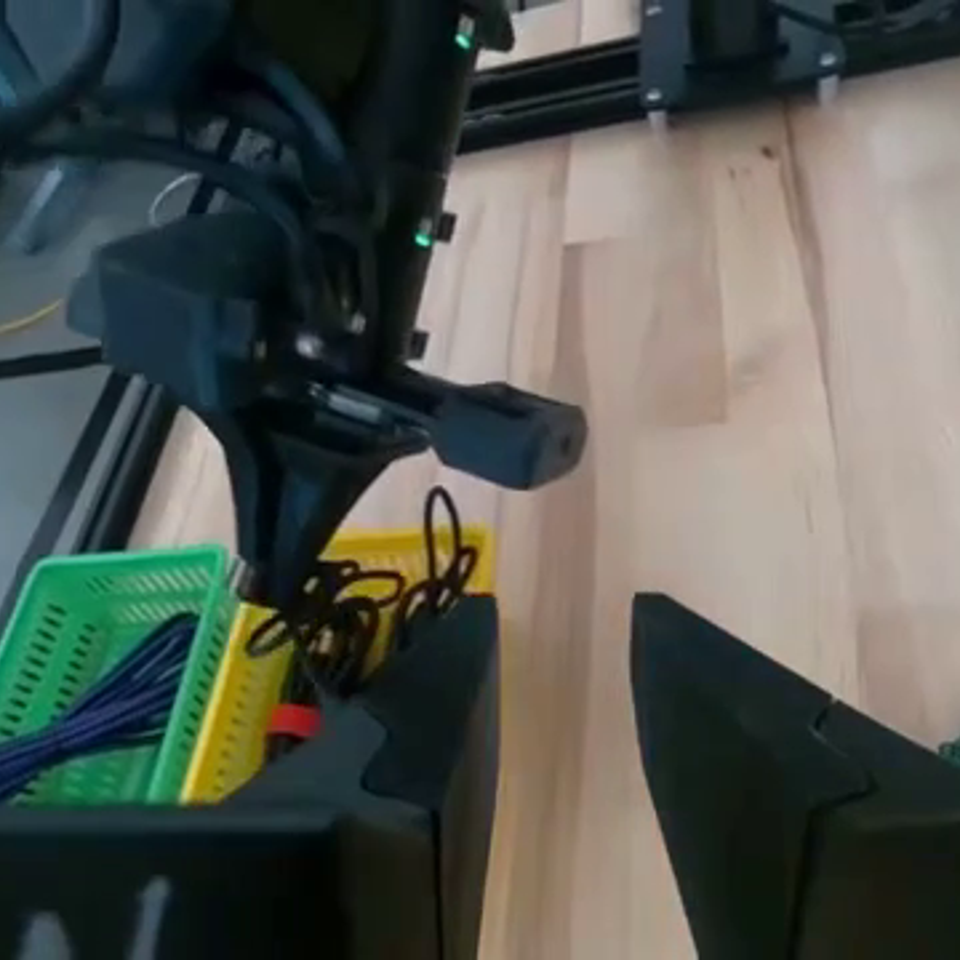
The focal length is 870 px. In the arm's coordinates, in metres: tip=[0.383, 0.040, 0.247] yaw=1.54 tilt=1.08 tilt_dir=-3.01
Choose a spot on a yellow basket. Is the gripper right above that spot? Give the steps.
Yellow basket: at (260, 681)
Where the gripper would land: below the image
Gap right in the image ~ -0.175 m
Gap up in the image ~ 0.121 m
Image right, in the arm's axes = (cos(yaw), sin(yaw)) = (cos(1.54), sin(1.54)) = (0.031, 1.000)
Image up, in the arm's axes = (-sin(yaw), cos(yaw)) = (-1.000, 0.031)
Move = gap right * image right + gap up * image up = -0.175 * (0.031, 1.000) + 0.121 * (-1.000, 0.031) = (-0.126, -0.171) m
Target = tip + move = (0.383, 0.040) + (-0.126, -0.171) = (0.257, -0.131) m
Distance to move = sqrt((-0.126)**2 + (-0.171)**2) = 0.212 m
Lined up (within 0.02 m)? 0.212 >= 0.02, so no
